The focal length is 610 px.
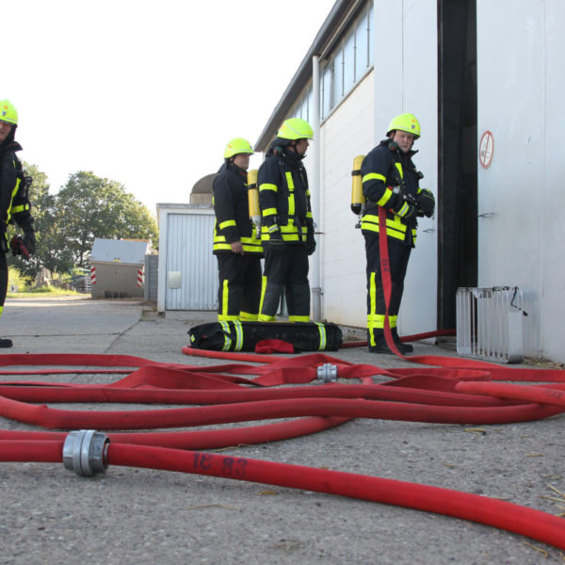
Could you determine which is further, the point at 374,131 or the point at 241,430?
the point at 374,131

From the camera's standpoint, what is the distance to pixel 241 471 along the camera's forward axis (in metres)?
1.37

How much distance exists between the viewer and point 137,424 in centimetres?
184

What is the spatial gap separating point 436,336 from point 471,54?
9.25 feet

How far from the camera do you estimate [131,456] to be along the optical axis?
4.65 feet

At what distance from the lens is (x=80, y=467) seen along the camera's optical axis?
4.75 feet

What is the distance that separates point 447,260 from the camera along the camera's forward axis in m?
5.63

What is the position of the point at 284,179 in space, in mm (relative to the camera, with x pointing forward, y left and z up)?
(5391, -21, 913)

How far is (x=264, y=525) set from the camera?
48.9 inches

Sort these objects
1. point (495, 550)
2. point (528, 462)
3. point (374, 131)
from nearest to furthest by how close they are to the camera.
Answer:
point (495, 550)
point (528, 462)
point (374, 131)

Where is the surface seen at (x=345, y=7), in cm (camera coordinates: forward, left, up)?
(894, -92, 405)

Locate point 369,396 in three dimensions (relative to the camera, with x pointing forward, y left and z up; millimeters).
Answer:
(2236, -320, -420)

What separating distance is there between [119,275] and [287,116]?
13.3m

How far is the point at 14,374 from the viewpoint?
3.01m

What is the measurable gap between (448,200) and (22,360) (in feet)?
12.9

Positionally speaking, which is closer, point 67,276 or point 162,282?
point 162,282

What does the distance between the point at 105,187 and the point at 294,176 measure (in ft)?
195

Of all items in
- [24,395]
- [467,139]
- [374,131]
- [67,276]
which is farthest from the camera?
[67,276]

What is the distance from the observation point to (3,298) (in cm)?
511

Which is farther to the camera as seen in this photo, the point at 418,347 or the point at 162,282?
the point at 162,282

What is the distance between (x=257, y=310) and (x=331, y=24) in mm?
5653

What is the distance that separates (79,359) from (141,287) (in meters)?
22.6

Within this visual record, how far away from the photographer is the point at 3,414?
2027 millimetres
